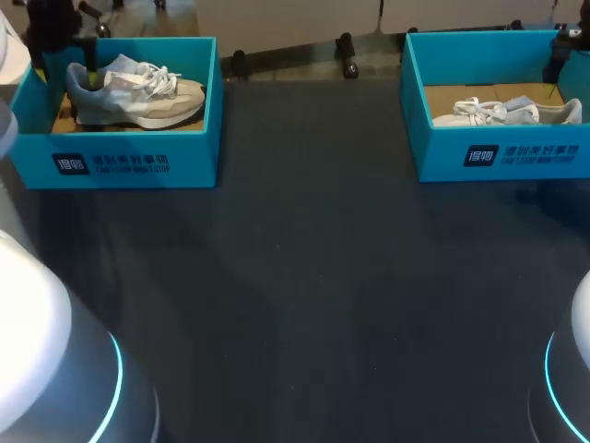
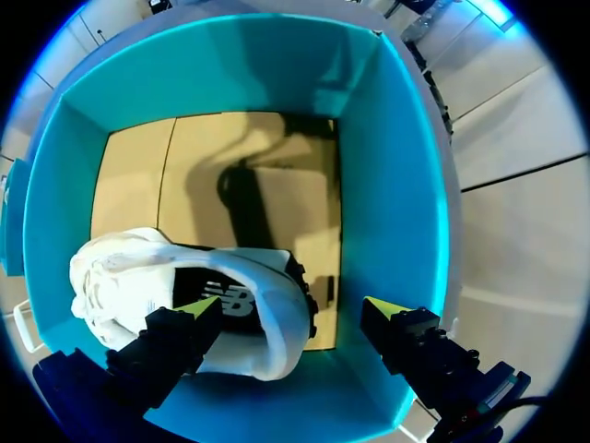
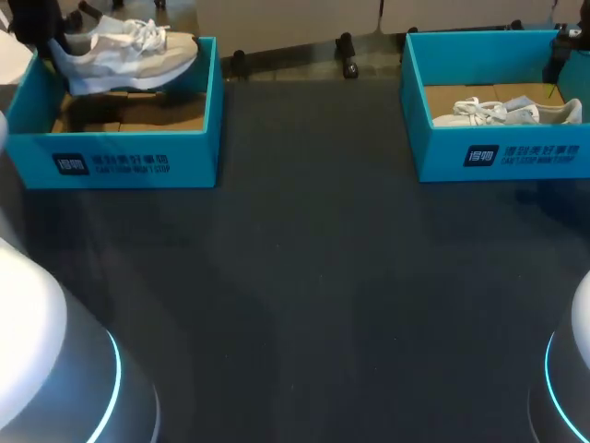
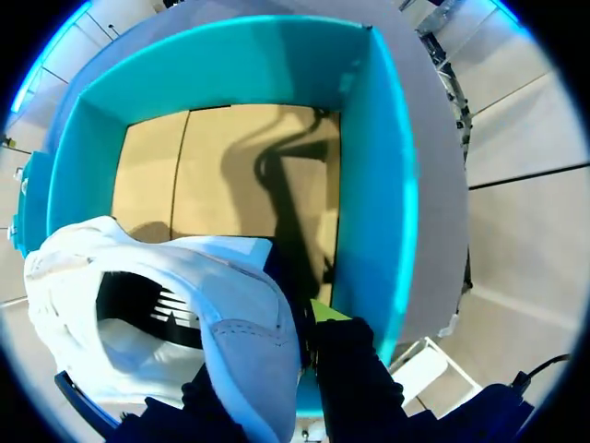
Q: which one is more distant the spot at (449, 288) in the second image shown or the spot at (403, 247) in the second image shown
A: spot at (449, 288) in the second image shown
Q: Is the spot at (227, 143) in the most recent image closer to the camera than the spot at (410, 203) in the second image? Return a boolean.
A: false
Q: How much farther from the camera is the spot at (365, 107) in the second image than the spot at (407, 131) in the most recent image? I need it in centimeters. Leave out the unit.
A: 6.0
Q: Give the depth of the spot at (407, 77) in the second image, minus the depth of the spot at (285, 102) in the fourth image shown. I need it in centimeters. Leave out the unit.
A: -13.6
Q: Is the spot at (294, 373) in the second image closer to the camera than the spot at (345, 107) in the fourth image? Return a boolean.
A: true
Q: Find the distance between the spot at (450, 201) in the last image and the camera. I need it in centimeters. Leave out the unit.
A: 22.8
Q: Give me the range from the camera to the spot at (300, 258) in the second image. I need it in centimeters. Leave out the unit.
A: 20.3
